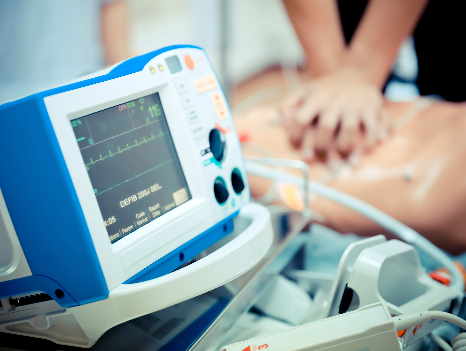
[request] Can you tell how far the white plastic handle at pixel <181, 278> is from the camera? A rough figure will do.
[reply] 0.36 metres
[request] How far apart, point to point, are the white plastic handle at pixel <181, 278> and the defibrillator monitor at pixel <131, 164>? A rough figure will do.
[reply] 0.10 metres
